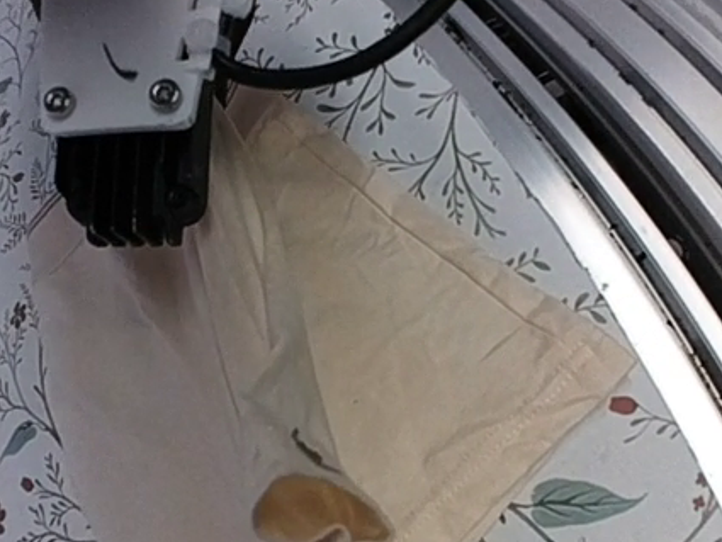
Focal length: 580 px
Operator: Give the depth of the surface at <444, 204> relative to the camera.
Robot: About 8.2 in
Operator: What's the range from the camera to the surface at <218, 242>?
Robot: About 8.4 in
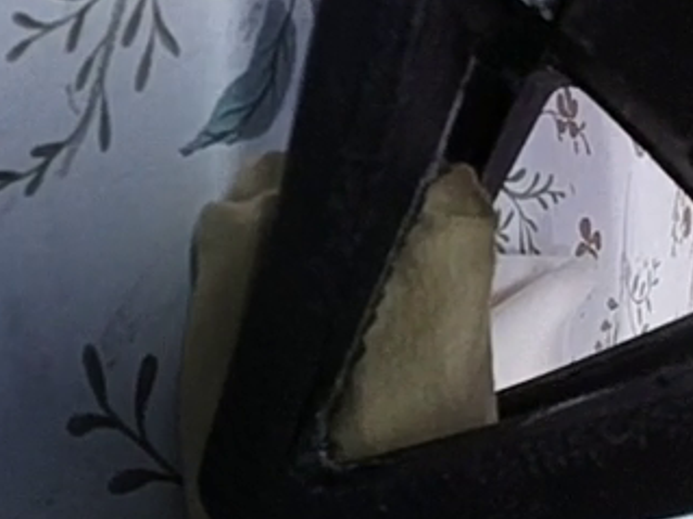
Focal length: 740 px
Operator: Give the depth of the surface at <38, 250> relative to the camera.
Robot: About 3.0 in
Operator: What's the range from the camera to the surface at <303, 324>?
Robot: About 2.7 in
